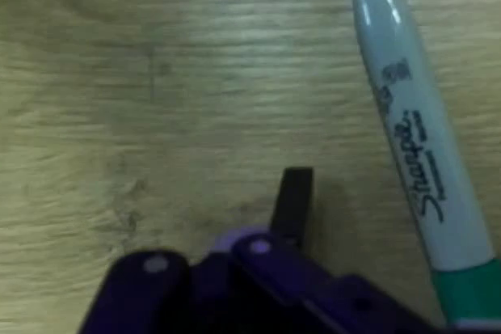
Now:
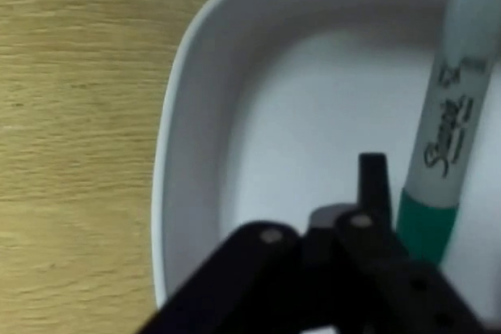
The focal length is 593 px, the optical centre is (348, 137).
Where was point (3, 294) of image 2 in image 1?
out of view
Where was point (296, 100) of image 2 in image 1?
out of view
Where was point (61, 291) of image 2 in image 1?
out of view
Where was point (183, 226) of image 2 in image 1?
out of view
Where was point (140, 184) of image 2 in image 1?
out of view
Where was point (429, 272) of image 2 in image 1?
on the gripper
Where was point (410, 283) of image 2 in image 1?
on the gripper
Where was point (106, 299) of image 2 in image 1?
out of view
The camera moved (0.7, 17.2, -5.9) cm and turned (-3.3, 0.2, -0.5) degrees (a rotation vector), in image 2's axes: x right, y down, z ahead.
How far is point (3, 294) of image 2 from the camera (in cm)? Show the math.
Match in image 1: out of view, so can't triangulate
Depth: about 27.6 cm
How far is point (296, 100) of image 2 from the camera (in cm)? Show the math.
Match in image 1: out of view, so can't triangulate
Depth: about 26.1 cm
